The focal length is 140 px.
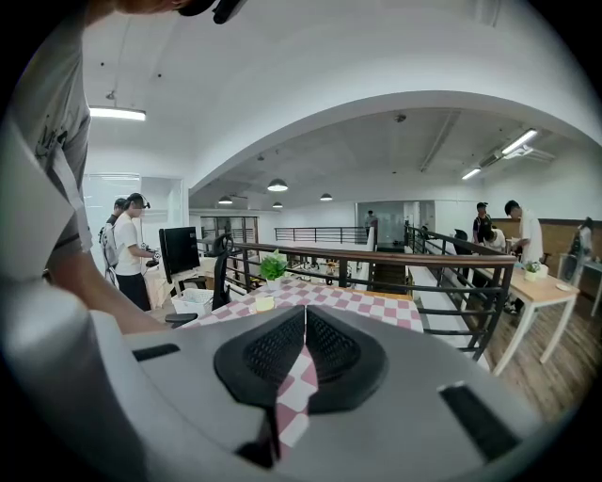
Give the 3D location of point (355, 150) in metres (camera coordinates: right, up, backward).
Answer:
(1.344, 2.394, -3.421)

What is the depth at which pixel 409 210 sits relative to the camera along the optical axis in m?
4.805

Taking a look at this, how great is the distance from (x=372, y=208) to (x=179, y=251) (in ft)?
20.251

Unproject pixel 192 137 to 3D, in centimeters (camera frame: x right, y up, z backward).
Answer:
(-258.4, 227.4, -232.2)

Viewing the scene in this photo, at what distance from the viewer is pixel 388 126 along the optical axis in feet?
7.672

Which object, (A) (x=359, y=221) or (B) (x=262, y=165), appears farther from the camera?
(A) (x=359, y=221)

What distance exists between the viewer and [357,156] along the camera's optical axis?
3.736m

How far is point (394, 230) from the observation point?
17.172ft

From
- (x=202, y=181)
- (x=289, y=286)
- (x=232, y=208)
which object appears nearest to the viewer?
(x=289, y=286)

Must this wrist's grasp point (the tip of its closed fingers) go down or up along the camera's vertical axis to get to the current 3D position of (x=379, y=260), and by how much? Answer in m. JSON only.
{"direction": "down", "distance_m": 0.103}

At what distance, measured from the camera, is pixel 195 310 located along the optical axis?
84.2 centimetres

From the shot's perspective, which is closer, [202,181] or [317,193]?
[202,181]

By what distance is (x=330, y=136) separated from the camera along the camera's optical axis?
9.653ft

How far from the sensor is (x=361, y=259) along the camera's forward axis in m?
0.977

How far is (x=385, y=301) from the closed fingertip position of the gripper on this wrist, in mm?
842

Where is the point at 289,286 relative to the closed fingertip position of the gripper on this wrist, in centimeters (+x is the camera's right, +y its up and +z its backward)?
(-11.5, -30.7, -90.3)

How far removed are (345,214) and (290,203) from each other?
8.299 ft

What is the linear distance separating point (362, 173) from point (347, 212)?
1.713 m

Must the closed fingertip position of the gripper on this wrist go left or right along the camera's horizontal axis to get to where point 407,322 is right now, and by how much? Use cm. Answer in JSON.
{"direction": "right", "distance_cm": 48.2}

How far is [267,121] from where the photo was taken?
50.28 inches

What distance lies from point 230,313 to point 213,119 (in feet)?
10.995

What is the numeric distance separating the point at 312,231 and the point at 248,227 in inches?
119.05

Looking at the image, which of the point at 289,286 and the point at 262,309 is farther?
the point at 289,286

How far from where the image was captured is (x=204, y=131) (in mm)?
2254

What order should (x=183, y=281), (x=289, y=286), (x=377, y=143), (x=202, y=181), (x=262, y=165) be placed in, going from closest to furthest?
(x=289, y=286) → (x=183, y=281) → (x=202, y=181) → (x=377, y=143) → (x=262, y=165)

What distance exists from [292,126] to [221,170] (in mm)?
1540

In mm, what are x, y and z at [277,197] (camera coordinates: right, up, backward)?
(-1302, 1894, -6437)
